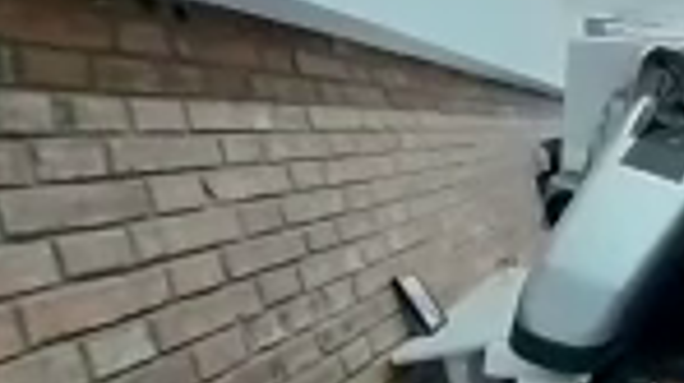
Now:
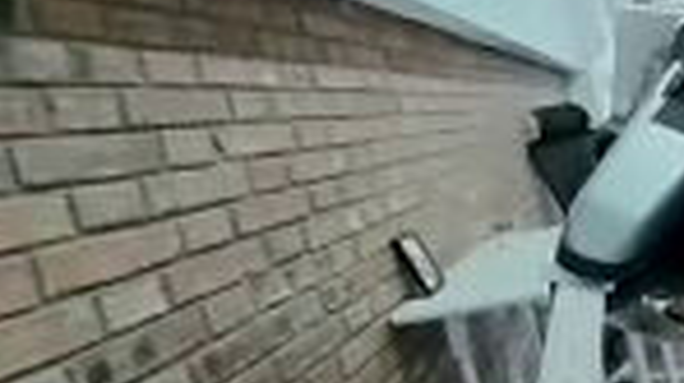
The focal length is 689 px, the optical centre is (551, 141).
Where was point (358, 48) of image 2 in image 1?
[356, 87]
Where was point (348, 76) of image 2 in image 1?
[346, 115]
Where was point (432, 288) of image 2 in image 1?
[433, 326]
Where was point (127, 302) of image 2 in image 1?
[113, 348]
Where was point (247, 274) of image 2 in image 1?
[239, 317]
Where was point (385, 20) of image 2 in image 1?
[383, 58]
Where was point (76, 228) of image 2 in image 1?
[61, 276]
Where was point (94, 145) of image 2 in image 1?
[80, 194]
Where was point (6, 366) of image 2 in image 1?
out of view
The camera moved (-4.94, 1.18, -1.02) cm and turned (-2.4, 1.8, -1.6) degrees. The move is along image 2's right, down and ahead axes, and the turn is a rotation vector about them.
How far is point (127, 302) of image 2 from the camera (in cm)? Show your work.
In image 1: (113, 348)
Lens distortion: too large to triangulate
Estimated depth ~ 72.2 cm
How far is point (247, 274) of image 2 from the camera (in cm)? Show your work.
In image 1: (239, 317)
Lens distortion: too large to triangulate
Estimated depth ~ 96.5 cm
